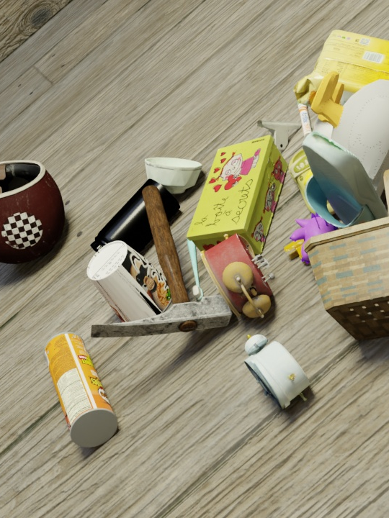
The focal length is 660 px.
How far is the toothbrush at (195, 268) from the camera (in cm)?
118.9
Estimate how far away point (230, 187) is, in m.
1.140
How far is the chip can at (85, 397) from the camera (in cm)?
109.9
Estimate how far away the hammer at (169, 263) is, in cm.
109.4
